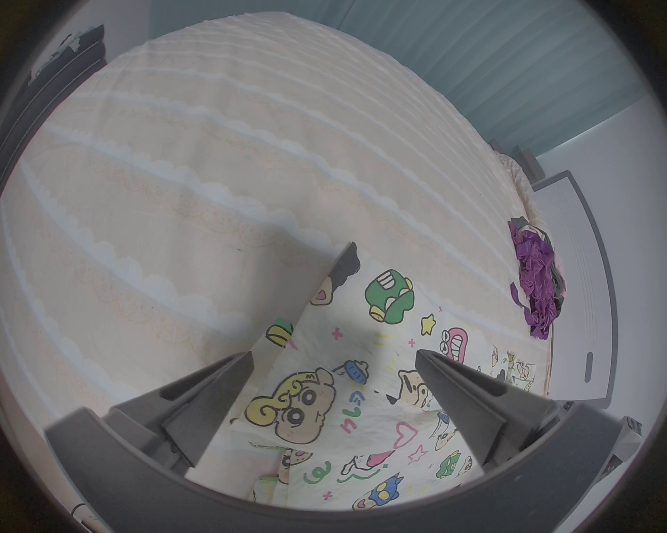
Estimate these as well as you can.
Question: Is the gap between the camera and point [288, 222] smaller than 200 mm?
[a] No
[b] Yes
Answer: [b]

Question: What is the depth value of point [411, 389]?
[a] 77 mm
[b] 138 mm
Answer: [b]

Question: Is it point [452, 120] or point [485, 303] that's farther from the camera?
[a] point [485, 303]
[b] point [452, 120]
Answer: [b]

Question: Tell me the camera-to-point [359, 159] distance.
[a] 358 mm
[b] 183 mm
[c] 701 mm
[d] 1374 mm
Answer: [b]

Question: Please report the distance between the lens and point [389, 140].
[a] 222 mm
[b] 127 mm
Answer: [a]

